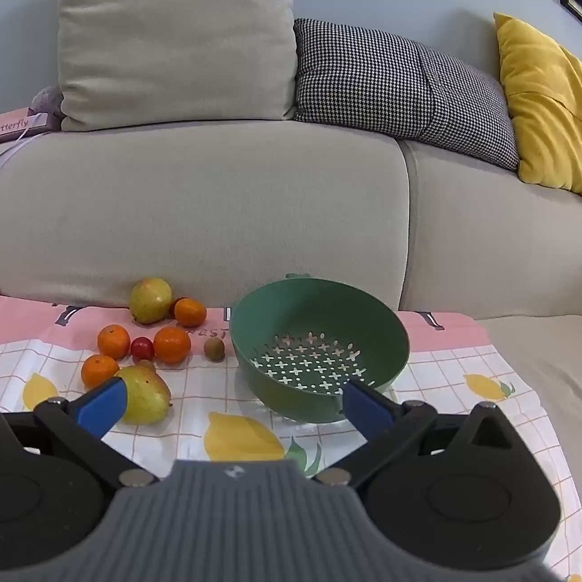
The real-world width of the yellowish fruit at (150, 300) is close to 6.0 cm.
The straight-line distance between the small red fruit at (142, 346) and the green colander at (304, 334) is 20.0 cm.
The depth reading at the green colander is 42.4 cm.
